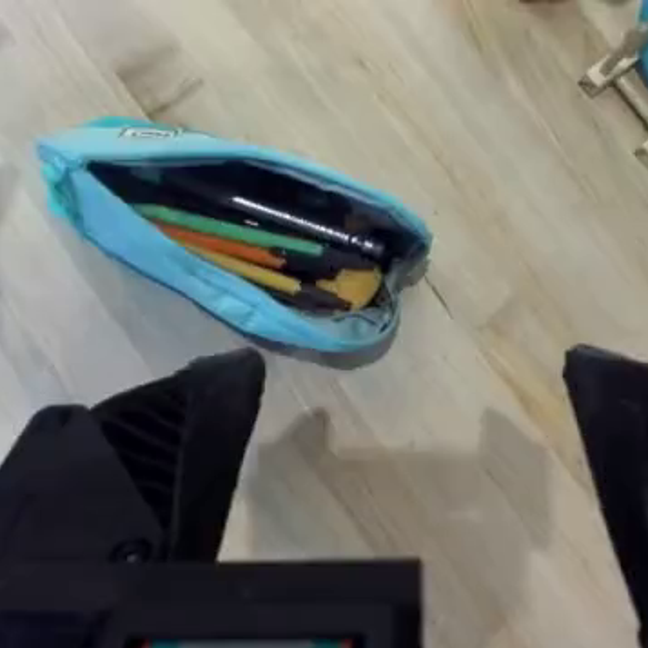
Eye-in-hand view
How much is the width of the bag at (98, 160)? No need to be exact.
4 inches.
